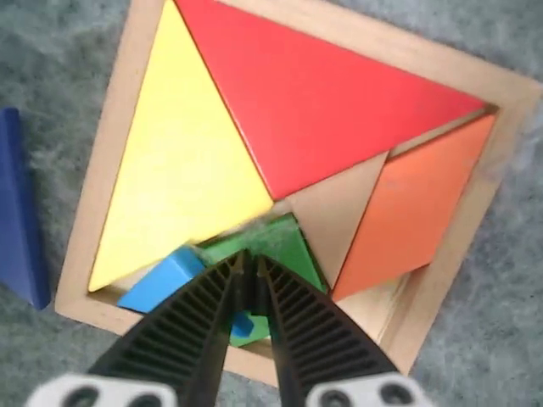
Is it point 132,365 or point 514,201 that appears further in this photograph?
point 514,201

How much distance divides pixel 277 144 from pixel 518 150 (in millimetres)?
82

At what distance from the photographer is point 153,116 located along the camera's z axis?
0.13 m

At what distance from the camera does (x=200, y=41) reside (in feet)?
0.40

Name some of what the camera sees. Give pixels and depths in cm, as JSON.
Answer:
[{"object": "large yellow triangle", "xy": [182, 170], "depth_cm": 13.0}, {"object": "large glossy red triangle", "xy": [314, 111], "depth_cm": 12.3}]

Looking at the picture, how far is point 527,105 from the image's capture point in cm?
12.0

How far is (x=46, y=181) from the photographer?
5.64 inches

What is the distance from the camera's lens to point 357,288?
133 mm

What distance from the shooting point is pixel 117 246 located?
137mm

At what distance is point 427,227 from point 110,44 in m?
0.12

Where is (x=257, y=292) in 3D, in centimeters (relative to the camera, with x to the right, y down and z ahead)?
(-0.3, 2.8, 11.7)

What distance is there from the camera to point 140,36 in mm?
123

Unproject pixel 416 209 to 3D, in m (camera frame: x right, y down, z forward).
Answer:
(0.049, 0.004, 0.127)

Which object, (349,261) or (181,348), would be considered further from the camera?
(349,261)

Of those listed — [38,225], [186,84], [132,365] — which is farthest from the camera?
[38,225]

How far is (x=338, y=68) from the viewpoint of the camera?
120 mm

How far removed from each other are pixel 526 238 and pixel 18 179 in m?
0.18

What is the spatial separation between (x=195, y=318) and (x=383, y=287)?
7.3cm
